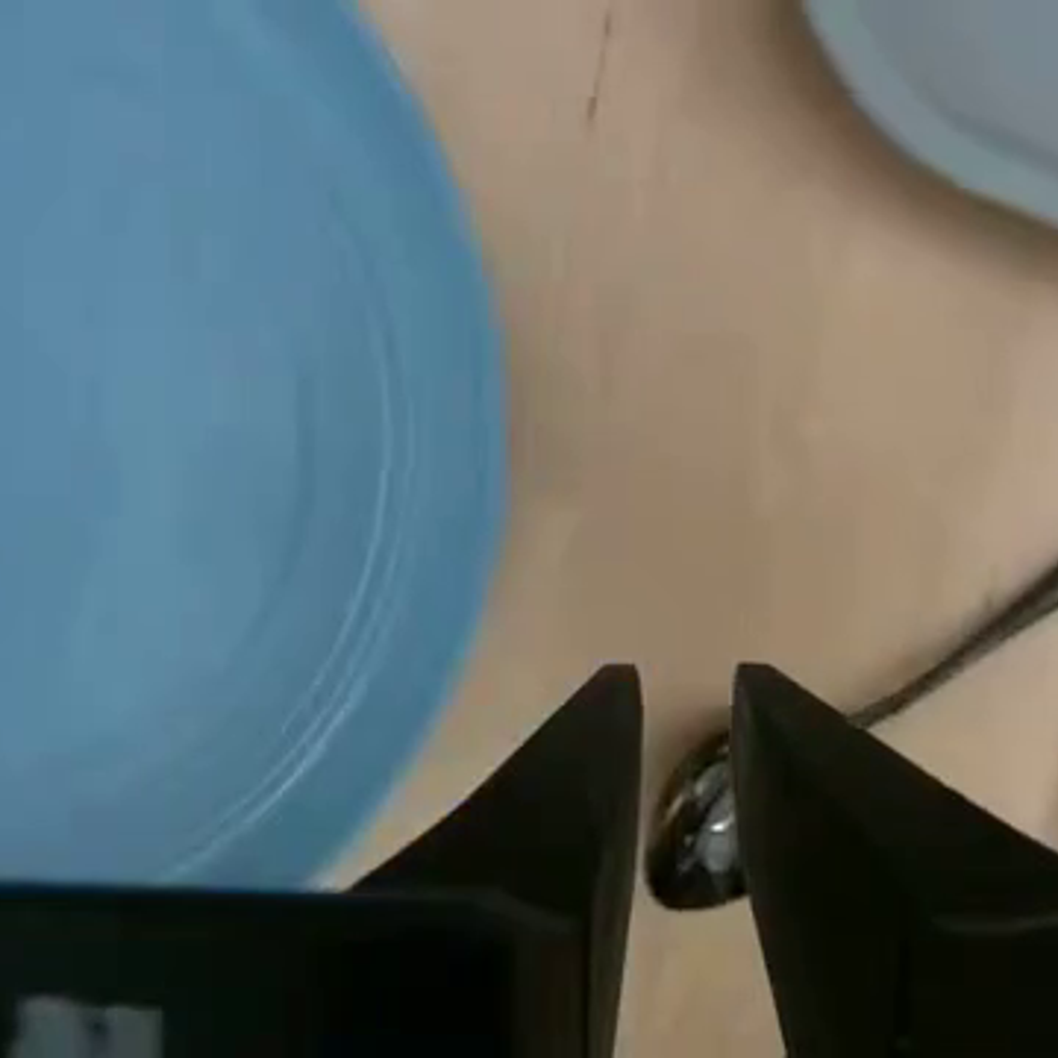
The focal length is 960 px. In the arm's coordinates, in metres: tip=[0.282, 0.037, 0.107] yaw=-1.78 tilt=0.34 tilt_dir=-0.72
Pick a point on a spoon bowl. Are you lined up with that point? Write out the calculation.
Spoon bowl: pixel (697, 839)
Spot straight below the gripper: (558, 596)
Error right in the image: about 0.034 m
Error up in the image: about -0.058 m
Image right, in the arm's axes = (cos(yaw), sin(yaw)) = (cos(-1.78), sin(-1.78)) = (-0.208, -0.978)
Image up, in the arm's axes = (-sin(yaw), cos(yaw)) = (0.978, -0.208)
Move = error right * image right + error up * image up = 0.034 * (-0.208, -0.978) + (-0.058) * (0.978, -0.208) = (-0.064, -0.021) m
New position = tip + move = (0.282, 0.037) + (-0.064, -0.021) = (0.218, 0.016) m
Length of the move = sqrt((-0.064)^2 + (-0.021)^2) = 0.067 m
Lined up (within 0.02 m)? 0.067 >= 0.02, so no
